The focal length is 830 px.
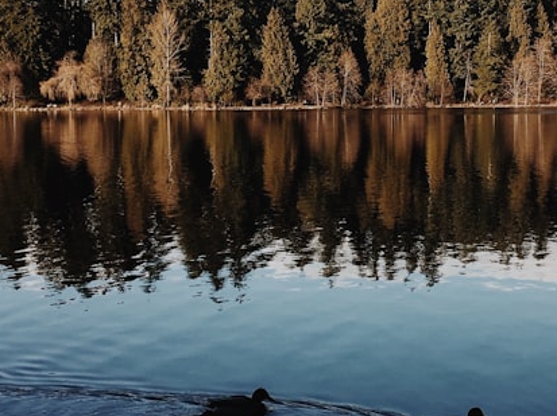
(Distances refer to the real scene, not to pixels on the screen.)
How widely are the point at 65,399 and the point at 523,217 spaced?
839 inches

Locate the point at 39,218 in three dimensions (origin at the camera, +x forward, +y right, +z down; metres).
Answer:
(33.10, -8.91, 0.36)

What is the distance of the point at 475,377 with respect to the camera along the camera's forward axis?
14.9m

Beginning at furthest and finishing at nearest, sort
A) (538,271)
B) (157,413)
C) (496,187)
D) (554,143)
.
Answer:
(554,143)
(496,187)
(538,271)
(157,413)

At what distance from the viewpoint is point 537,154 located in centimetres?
5317

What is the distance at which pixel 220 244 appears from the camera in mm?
27911

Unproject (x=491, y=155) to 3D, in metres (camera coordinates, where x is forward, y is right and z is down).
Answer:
(52.94, 13.97, -3.42)

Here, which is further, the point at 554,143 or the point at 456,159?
the point at 554,143

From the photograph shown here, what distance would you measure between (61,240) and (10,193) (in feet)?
39.0

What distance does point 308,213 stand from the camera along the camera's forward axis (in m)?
33.4

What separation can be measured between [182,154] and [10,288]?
34908 millimetres

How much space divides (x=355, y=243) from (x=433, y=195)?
10573 mm

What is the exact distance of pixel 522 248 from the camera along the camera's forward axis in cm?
2586

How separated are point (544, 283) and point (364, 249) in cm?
655

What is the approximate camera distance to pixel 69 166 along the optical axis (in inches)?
1974

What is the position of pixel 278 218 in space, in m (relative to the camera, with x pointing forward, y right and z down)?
(32.38, 0.08, 0.40)

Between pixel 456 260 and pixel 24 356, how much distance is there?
12.9m

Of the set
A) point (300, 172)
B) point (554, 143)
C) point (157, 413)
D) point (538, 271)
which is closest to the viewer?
point (157, 413)

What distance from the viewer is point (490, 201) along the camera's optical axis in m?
35.0

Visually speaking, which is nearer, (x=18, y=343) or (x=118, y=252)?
(x=18, y=343)

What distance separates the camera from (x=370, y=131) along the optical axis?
77.5m

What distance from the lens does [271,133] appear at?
2930 inches

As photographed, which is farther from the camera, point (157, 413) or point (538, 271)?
point (538, 271)
